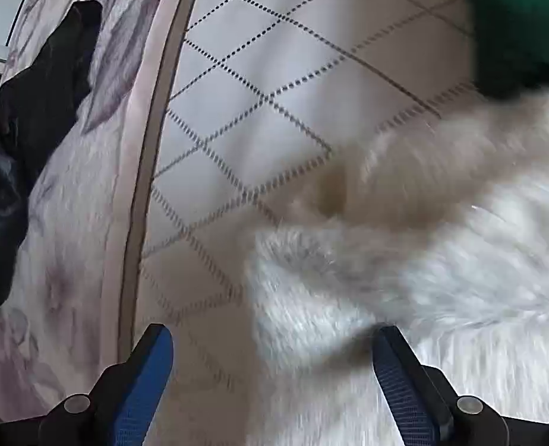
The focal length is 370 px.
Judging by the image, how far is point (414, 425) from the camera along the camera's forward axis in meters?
0.075

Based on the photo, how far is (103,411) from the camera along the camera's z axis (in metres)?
0.070

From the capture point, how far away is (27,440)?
5.9 cm

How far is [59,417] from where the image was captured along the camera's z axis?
64 millimetres
